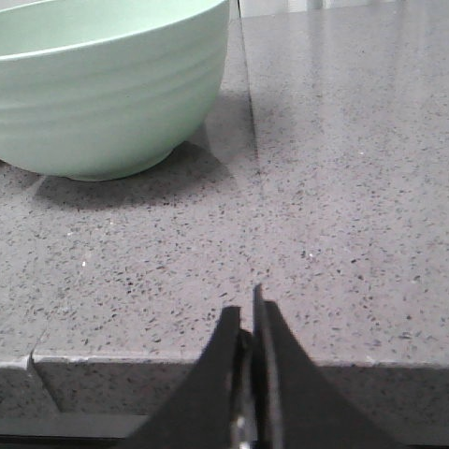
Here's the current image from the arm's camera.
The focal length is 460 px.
**Question:** wrist cam says up or down from the tool axis for the bowl at column 86, row 88?
**Answer:** I'd say up.

**Question:** Test item: indicate whether the bowl at column 86, row 88 is located left or right of the gripper.
**Answer:** Left, as far as I can tell.

**Question:** What's the forward offset of the bowl at column 86, row 88 from the fingertips along the tool axis?
**Answer:** Something like 135 mm.

